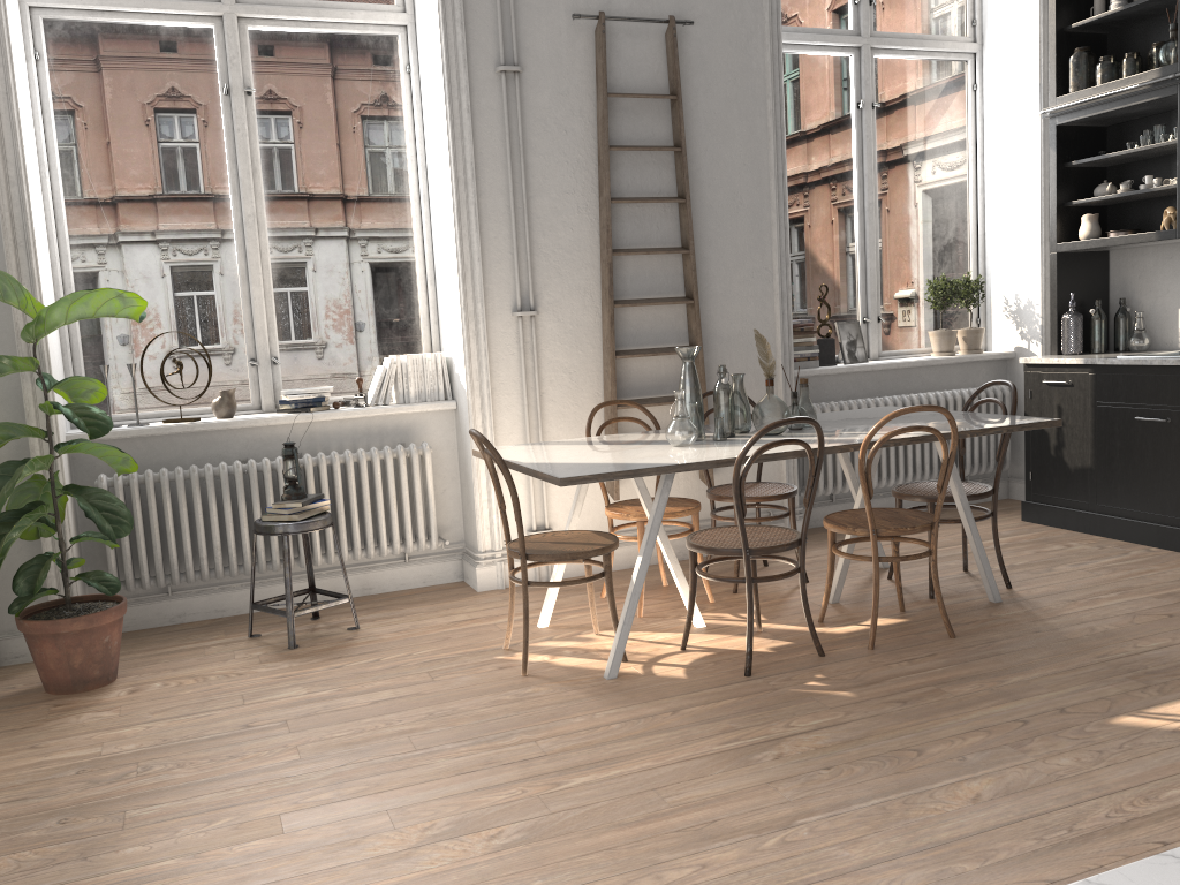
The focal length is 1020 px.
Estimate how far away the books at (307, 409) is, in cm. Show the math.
Edge pixels: (278, 411), (330, 408)
Actual size: about 25.3 cm
Apparent size = sqrt((330 - 278)^2 + (411 - 408)^2) = 52 px
Distance = focal length * actual size / apparent size = 1020 * 25.3 / 52 = 496.3 cm
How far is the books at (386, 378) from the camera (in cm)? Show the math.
Edge pixels: (392, 360), (380, 405)
Actual size: about 23.8 cm
Apparent size = sqrt((392 - 380)^2 + (405 - 360)^2) = 47 px
Distance = focal length * actual size / apparent size = 1020 * 23.8 / 47 = 516.5 cm
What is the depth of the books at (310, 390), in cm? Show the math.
Edge pixels: (281, 391), (333, 389)
Actual size: about 25.7 cm
Apparent size = sqrt((333 - 281)^2 + (391 - 389)^2) = 52 px
Distance = focal length * actual size / apparent size = 1020 * 25.7 / 52 = 504.1 cm
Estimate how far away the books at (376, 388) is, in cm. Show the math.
Edge pixels: (384, 365), (369, 406)
Actual size: about 21.8 cm
Apparent size = sqrt((384 - 369)^2 + (406 - 365)^2) = 44 px
Distance = focal length * actual size / apparent size = 1020 * 21.8 / 44 = 505.4 cm
